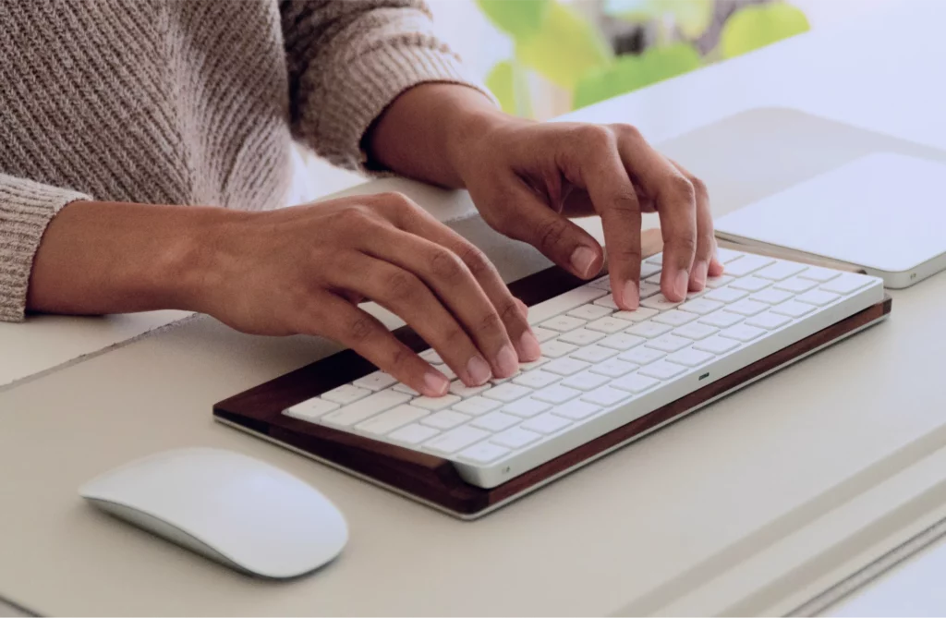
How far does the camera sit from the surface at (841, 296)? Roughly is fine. 902 mm.
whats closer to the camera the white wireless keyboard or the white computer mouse The white computer mouse.
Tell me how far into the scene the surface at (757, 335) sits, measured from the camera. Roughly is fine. 865 mm.
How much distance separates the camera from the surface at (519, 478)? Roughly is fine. 764 mm.
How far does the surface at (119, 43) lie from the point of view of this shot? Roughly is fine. 1113 mm.
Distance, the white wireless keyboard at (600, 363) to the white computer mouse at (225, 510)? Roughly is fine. 206 mm.
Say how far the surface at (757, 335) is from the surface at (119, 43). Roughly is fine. 469 mm.
